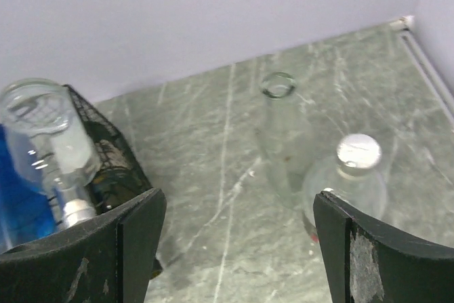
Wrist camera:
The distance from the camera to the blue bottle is 339 millimeters.
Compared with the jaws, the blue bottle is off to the left.
